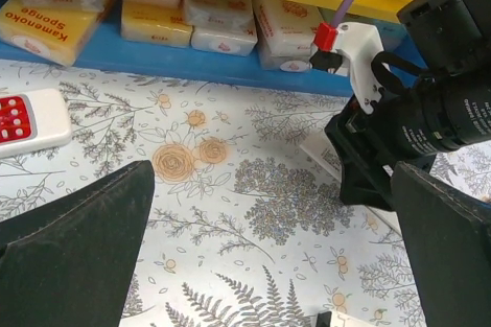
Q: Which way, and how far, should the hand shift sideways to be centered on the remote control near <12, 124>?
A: Left by 8.4 inches.
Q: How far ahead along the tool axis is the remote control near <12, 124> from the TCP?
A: 4.9 inches.
